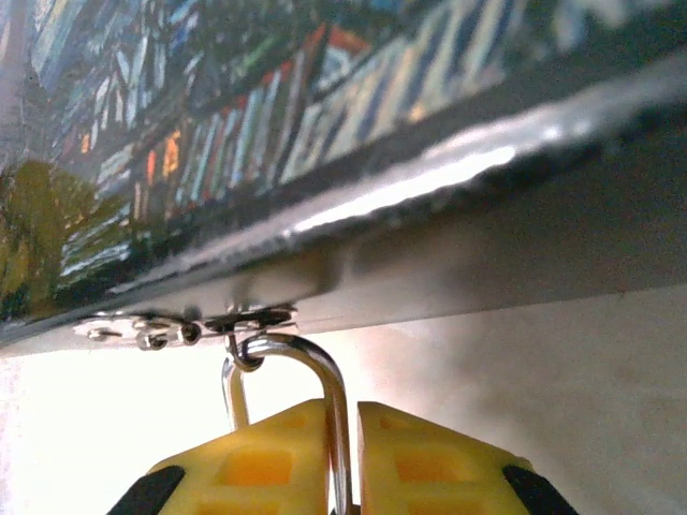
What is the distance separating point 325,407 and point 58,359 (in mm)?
313

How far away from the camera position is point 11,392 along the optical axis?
383 mm

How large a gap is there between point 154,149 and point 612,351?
0.311 feet

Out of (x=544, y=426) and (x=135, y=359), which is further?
(x=135, y=359)

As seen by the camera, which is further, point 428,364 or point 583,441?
point 428,364

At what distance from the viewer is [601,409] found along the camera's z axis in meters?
0.089

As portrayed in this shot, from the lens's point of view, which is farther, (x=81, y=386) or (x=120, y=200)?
(x=81, y=386)

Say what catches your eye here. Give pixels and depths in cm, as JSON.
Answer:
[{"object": "padlock", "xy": [335, 397], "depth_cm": 8.6}]

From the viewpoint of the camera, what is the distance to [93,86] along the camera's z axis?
69 mm

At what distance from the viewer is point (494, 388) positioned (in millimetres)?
104

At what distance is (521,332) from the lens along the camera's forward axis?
4.02 inches

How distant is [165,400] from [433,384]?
14.7cm

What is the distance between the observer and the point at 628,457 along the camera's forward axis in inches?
3.35

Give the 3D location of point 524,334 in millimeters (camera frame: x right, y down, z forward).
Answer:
(44, 17, 102)

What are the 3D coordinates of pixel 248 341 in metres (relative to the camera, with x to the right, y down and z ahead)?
(-0.020, 0.017, 0.088)

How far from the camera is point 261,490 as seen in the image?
5.8cm

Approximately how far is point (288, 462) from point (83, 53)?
81mm

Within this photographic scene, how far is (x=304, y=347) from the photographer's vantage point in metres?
0.087
